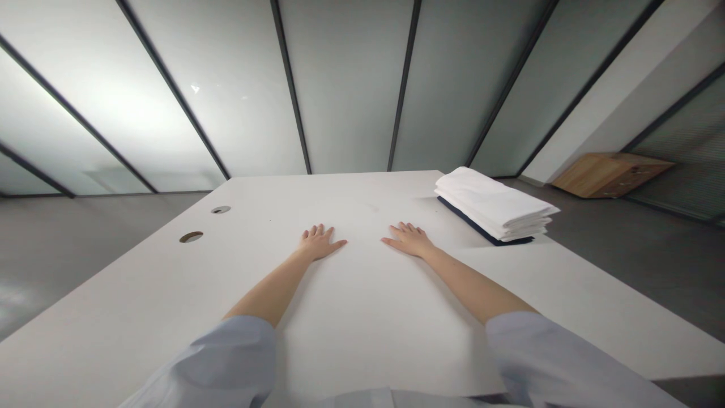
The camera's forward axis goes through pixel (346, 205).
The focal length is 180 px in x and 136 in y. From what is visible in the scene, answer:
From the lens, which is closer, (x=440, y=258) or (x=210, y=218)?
(x=440, y=258)

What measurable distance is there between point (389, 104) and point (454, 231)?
1765mm

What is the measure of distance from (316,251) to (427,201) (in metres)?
0.504

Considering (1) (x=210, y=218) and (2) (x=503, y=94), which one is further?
(2) (x=503, y=94)

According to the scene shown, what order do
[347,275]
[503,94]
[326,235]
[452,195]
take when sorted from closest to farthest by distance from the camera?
1. [347,275]
2. [326,235]
3. [452,195]
4. [503,94]

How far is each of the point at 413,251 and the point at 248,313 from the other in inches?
15.00

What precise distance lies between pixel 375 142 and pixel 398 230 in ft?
5.724

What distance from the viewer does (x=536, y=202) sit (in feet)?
1.372

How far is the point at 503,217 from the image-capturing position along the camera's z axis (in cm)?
43.6

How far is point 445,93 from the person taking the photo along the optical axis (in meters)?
1.663

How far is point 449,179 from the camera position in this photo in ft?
2.097

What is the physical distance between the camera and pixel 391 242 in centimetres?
49.8

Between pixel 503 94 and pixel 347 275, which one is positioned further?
pixel 503 94

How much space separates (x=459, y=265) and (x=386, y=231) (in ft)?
0.709

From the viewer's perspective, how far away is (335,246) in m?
0.484

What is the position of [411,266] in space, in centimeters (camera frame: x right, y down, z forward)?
(15.5, 19.3, 42.1)

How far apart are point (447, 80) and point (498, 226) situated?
2.003 meters

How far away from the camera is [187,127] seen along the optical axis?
1780 millimetres

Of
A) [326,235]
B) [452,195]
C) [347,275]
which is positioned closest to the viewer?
[347,275]

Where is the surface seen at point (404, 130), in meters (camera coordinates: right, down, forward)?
(0.623, -1.084, 1.921)

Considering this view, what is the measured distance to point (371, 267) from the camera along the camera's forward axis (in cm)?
42.2

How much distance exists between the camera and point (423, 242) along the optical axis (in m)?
0.465

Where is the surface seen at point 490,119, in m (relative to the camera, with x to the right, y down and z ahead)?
(1.536, -1.217, 1.885)
